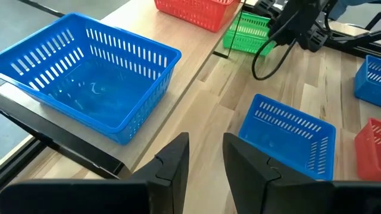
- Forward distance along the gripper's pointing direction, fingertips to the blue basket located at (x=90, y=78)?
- About 15.2 cm.
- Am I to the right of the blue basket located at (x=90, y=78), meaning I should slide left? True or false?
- True.
